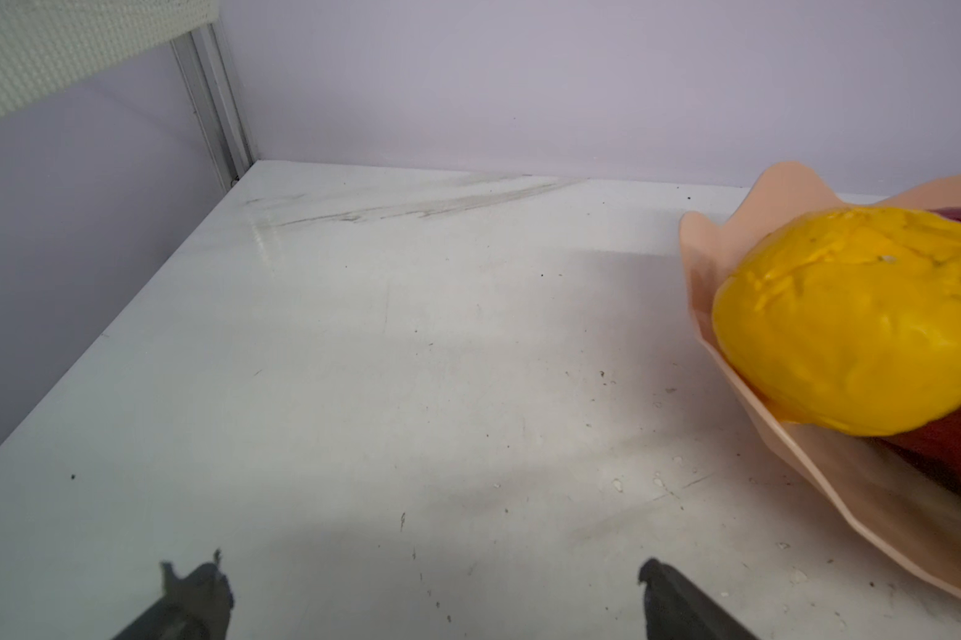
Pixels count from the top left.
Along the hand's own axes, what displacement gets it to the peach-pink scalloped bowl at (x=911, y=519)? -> Right 7.3 in, down 1.5 in, forward 2.1 in.
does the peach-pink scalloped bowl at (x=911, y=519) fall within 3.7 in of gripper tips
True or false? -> False.
